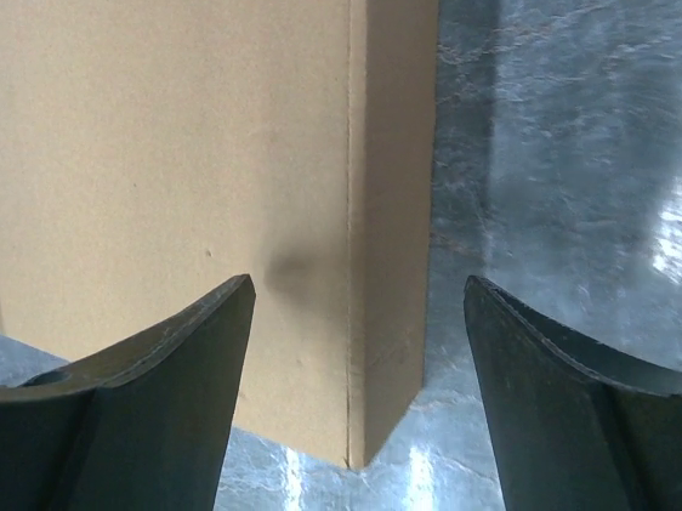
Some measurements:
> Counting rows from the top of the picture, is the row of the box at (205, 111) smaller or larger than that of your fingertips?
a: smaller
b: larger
a: smaller
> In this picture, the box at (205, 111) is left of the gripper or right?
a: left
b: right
a: left
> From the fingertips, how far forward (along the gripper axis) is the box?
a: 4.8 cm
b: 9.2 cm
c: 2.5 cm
a: 4.8 cm
